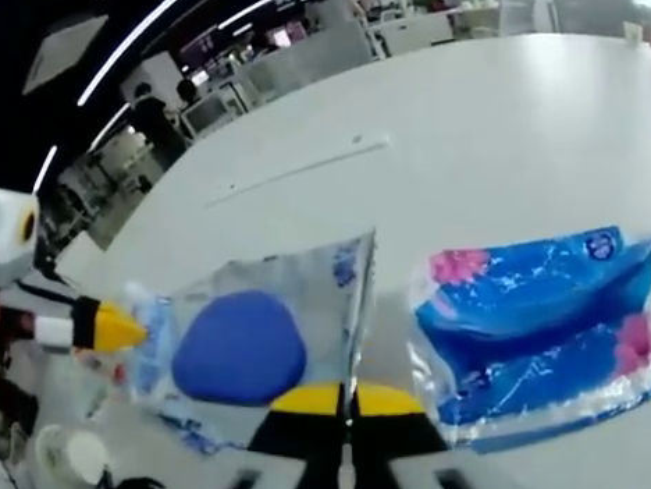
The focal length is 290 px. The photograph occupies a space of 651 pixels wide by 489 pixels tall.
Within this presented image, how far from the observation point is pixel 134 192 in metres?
4.08

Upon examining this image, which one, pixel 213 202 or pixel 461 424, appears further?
pixel 213 202

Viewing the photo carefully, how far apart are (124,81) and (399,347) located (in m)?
6.77

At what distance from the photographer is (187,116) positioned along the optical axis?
2.32 metres

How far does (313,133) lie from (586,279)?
42.2cm

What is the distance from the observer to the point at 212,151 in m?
0.72

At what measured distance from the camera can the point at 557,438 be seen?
0.245 ft

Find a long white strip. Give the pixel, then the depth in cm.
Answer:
[305,167], 35.8 cm

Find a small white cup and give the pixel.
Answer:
[68, 454]

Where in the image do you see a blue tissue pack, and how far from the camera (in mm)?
(540, 321), 98 mm

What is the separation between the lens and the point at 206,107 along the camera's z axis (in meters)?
2.38

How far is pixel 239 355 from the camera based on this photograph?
0.504 ft

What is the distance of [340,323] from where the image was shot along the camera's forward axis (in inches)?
5.31

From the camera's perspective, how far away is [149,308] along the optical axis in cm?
22.1

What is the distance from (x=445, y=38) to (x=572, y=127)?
518.5 cm

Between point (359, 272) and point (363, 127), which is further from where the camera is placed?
point (363, 127)

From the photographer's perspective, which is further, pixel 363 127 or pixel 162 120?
pixel 162 120

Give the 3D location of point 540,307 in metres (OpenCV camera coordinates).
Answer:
(0.094, 0.027, 0.100)

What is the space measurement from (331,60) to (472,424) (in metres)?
1.26

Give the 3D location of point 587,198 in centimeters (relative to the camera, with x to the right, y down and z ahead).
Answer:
(19.0, -3.6, 14.7)
